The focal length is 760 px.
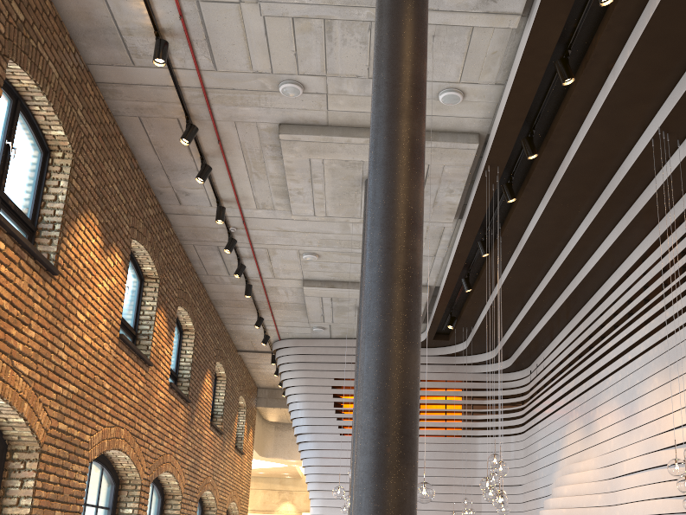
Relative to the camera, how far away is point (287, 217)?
1153 cm

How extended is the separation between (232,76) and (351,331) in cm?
966

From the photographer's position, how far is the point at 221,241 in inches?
493

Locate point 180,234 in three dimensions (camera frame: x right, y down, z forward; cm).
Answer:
(-260, -36, 1235)

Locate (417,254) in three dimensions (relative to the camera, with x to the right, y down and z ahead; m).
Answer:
(0.47, -0.02, 4.78)

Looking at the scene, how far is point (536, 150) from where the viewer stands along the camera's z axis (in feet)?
30.2

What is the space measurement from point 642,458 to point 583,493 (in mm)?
1963

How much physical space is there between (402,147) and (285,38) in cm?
315

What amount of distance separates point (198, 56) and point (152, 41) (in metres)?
0.47

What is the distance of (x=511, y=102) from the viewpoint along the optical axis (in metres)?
8.07

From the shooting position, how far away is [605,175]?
9017mm

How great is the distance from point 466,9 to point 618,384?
18.8 ft

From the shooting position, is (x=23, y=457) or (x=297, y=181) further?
(x=297, y=181)

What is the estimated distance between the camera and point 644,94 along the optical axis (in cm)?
749

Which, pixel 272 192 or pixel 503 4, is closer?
pixel 503 4

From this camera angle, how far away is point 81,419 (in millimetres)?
8288

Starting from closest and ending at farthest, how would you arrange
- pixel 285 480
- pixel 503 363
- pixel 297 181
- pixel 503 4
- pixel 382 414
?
pixel 382 414
pixel 503 4
pixel 297 181
pixel 503 363
pixel 285 480

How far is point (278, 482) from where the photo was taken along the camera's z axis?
120 ft

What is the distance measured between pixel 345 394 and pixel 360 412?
43.1 feet

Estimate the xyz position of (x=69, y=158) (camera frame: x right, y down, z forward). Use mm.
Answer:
(-2778, -992, 7930)

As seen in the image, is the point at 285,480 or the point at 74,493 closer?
the point at 74,493

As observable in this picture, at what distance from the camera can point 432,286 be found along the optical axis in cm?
1405

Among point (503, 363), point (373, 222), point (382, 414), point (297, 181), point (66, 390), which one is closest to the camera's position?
point (382, 414)
